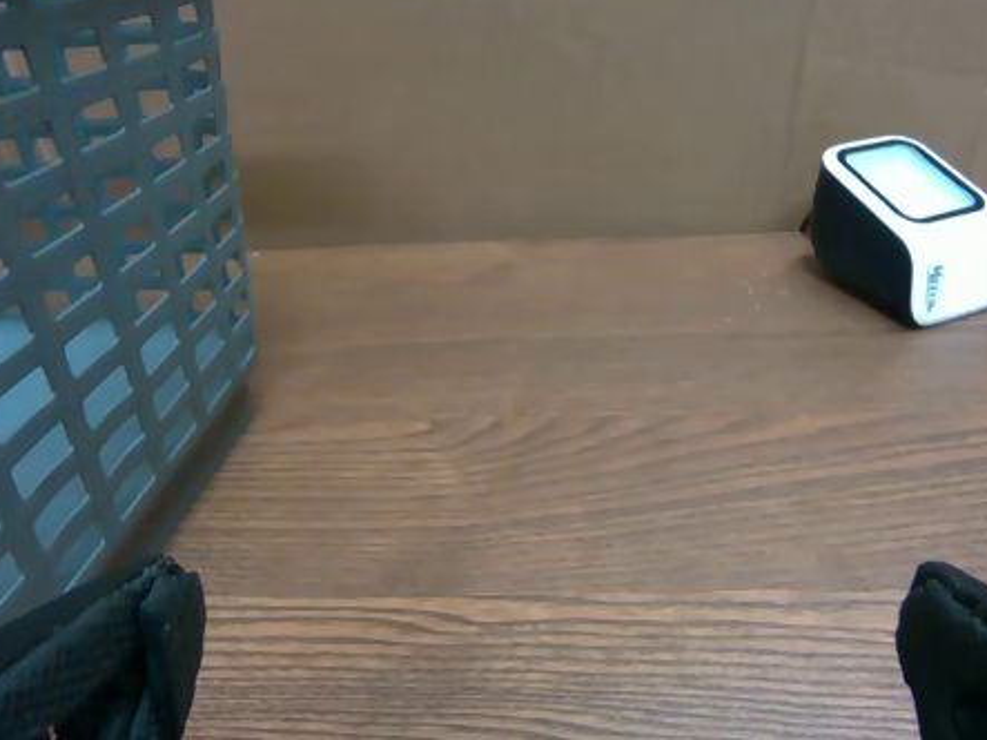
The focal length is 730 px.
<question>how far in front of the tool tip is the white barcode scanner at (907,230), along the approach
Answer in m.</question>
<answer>0.36 metres</answer>
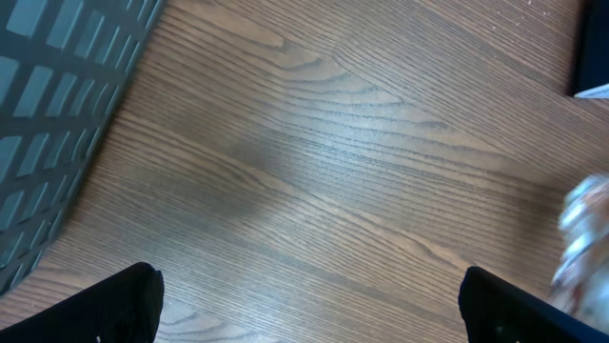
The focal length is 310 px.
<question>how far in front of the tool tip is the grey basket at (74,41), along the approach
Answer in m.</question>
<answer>0.10 metres</answer>
